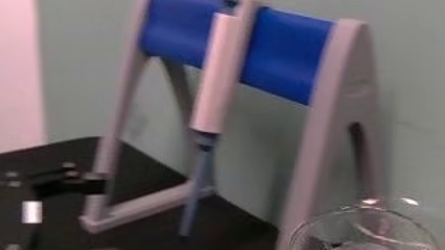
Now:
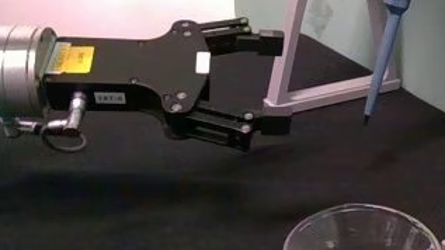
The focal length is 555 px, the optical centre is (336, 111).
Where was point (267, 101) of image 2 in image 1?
[87, 220]
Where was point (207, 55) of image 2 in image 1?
[35, 204]
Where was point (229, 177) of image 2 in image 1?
out of view
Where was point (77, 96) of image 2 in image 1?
out of view
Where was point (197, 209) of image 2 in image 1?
out of view
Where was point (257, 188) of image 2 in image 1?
out of view
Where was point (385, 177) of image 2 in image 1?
out of view
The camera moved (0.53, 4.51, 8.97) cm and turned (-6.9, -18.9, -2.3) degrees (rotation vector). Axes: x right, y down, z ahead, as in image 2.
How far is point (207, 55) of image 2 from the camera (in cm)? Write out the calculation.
In image 1: (35, 204)
Lens distortion: small
Corrected for the turn = (35, 204) rotated by (6.9, 18.9, 2.3) degrees = (243, 122)
Shift in y = 122 - 55 = 67 px
Pixels from centre = 122 - 111 = 11 px
Depth = (focal length × move down - pixels from centre × move ahead) / shift = (555 × 4.51 - 11 × 8.97) / 67 = (2503.05 - 98.67) / 67 = 2404.38 / 67 = 35.9 cm
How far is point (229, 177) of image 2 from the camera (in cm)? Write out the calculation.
In image 1: out of view, so can't triangulate
Depth by eye ≈ 46.6 cm
